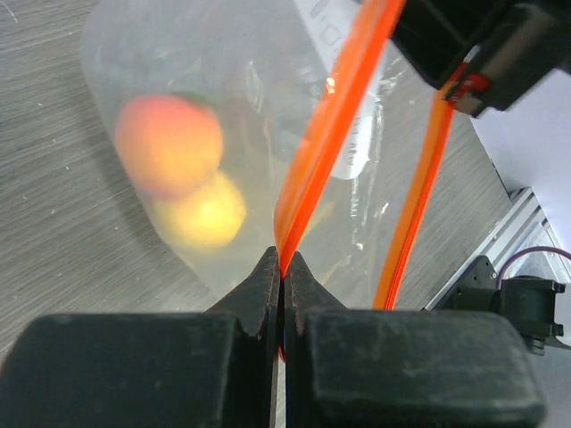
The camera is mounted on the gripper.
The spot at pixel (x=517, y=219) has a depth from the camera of 63.8cm.
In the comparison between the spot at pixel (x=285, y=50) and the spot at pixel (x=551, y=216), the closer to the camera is the spot at pixel (x=285, y=50).
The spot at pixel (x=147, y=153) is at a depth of 35.0cm.
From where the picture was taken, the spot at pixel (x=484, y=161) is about 62.0cm away.
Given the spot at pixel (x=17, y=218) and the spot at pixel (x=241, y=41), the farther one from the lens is the spot at pixel (x=241, y=41).
